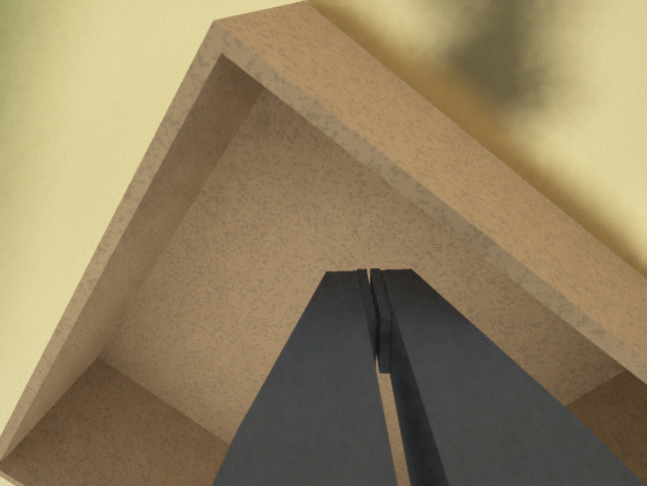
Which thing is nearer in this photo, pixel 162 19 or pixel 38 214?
pixel 162 19

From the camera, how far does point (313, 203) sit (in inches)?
5.71

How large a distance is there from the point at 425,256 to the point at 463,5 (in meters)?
0.066

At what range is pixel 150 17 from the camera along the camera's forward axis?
133 mm

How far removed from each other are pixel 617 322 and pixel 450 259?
2.19 inches

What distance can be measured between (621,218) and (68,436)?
18.8 centimetres

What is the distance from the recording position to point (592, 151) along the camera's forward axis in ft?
0.408

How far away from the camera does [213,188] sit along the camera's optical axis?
150 mm

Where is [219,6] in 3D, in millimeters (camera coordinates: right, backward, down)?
(-27, -128, -61)

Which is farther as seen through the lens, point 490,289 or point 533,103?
point 490,289

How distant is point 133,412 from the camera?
0.193 m

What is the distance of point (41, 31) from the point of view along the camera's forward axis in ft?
0.466

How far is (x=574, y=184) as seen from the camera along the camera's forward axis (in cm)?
12.9

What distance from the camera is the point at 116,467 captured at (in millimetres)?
176

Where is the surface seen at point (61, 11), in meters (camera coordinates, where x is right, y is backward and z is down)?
(-0.073, -0.138, -0.064)

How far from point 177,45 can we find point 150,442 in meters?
0.143

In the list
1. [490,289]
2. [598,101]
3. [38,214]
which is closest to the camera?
[598,101]

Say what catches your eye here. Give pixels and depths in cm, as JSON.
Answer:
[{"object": "bin", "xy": [270, 237], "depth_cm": 15.4}]
